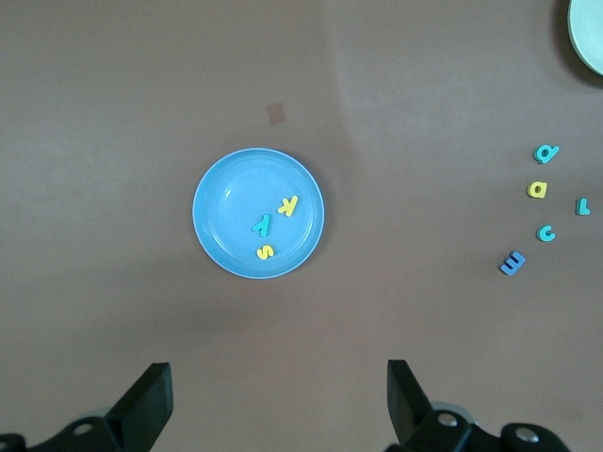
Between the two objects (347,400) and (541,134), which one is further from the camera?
(347,400)

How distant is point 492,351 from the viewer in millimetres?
604

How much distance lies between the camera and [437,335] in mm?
600

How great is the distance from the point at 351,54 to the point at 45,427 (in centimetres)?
79.9

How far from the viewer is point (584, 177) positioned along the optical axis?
0.562 m

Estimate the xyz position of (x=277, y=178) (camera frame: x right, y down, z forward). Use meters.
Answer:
(-0.041, -0.079, 0.561)

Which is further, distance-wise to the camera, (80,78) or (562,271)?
(562,271)

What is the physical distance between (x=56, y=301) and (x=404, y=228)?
0.579 m

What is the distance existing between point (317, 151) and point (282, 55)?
150 mm

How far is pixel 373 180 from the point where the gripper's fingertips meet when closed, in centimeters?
44.0

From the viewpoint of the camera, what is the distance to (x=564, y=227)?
573 millimetres

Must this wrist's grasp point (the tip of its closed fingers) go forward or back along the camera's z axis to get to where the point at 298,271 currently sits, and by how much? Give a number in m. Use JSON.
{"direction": "forward", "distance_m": 0.421}

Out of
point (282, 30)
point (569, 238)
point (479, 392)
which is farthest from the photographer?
point (479, 392)

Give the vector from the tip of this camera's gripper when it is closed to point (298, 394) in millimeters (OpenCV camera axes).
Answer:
(0, 216, 452)

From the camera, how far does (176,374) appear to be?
0.612 meters

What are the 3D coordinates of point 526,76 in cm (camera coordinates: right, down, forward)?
(33.1, -22.9, 54.1)

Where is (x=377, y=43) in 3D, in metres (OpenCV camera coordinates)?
(0.107, -0.275, 0.535)

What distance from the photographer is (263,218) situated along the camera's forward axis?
0.567m

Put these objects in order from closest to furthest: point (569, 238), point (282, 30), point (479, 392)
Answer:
point (282, 30) → point (569, 238) → point (479, 392)

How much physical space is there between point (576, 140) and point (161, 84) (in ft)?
2.086

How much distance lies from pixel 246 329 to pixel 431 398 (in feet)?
1.099

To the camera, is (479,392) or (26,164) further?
(479,392)

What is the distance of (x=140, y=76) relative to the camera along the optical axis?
0.542 m

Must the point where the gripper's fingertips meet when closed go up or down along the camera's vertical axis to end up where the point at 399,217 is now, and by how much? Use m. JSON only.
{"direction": "up", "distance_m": 0.083}

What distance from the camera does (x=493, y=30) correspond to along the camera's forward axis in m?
0.532

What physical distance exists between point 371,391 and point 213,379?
26.8 centimetres

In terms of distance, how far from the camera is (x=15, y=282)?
0.589 meters
